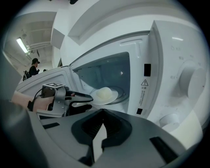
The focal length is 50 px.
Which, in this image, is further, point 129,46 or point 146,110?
point 146,110

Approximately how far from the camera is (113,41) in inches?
3.20

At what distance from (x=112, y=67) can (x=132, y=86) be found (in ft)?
1.014

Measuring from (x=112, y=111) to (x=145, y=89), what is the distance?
0.262 ft

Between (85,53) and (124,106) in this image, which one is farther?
(124,106)

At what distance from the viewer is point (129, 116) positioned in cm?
6.7

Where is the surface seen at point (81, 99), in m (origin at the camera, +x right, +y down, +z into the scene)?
(-0.086, 0.053, 0.163)

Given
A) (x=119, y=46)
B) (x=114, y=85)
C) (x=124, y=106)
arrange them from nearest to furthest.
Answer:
1. (x=119, y=46)
2. (x=124, y=106)
3. (x=114, y=85)

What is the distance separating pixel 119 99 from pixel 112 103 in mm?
38

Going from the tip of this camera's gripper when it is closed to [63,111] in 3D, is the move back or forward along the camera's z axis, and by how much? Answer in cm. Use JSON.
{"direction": "back", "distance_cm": 2.4}

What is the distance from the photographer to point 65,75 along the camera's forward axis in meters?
0.218

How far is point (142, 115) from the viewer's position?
10.2cm

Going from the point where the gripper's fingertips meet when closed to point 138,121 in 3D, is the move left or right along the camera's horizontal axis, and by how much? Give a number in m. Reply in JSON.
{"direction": "right", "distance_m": 0.054}

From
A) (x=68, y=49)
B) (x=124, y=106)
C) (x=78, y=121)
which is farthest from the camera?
(x=68, y=49)

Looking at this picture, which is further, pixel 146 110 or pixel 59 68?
pixel 59 68

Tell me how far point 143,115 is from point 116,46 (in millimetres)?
178

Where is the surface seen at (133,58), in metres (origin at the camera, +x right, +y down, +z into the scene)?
(0.050, -0.046, 0.076)

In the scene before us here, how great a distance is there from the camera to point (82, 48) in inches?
20.87

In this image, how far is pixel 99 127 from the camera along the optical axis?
0.090 m

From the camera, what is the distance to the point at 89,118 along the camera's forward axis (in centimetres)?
6.7

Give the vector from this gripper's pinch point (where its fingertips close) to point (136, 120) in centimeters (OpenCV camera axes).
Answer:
(5.2, 0.0, -5.2)

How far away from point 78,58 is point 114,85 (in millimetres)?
308

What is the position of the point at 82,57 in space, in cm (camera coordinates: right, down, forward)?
(-8.1, -9.2, 15.3)

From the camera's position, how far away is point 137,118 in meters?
0.060

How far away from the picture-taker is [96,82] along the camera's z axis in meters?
0.417

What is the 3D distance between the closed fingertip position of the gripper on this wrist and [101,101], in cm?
10.8

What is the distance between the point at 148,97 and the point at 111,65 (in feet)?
1.117
